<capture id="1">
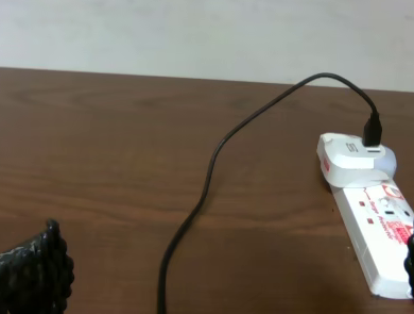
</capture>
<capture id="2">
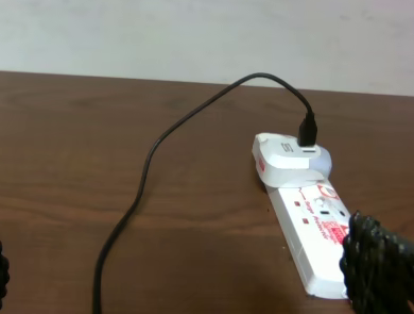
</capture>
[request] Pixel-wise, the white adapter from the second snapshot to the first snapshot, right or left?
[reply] right
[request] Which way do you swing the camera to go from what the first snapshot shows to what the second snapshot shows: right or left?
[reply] right
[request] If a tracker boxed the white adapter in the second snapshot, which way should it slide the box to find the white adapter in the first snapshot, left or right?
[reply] right
